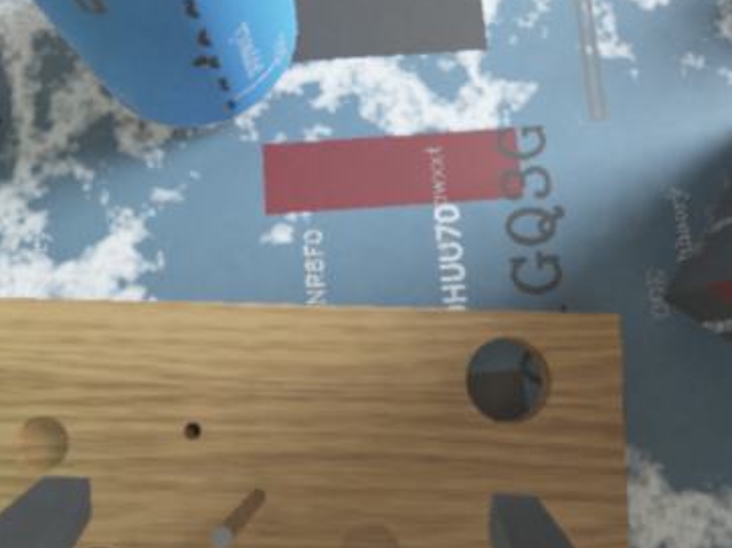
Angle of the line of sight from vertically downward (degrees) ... 9
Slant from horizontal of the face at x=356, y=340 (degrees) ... 0
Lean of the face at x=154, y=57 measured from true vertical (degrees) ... 0
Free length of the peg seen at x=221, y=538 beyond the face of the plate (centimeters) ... 6
